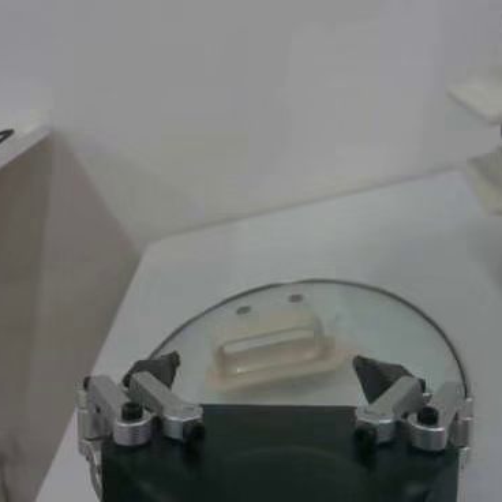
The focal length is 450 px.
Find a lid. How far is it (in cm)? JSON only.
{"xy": [268, 349], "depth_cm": 35.6}
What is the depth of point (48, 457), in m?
1.00
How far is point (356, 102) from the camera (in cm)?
58.1
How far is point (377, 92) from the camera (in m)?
0.57
